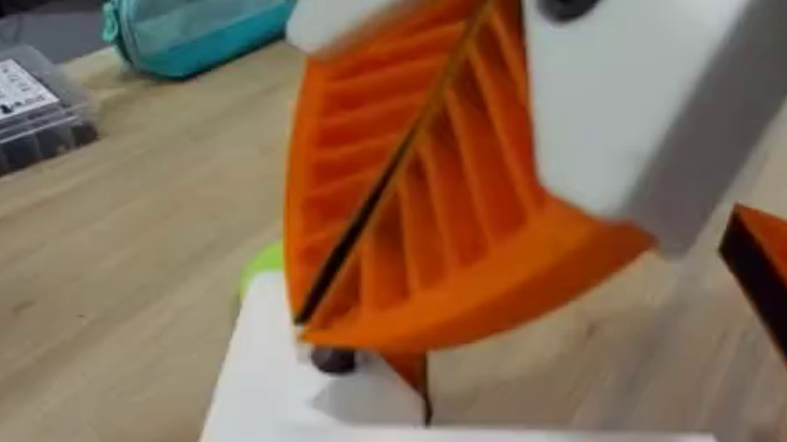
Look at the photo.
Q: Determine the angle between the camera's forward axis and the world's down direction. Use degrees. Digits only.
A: 50
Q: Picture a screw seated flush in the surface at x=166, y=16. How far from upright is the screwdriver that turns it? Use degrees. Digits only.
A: 69
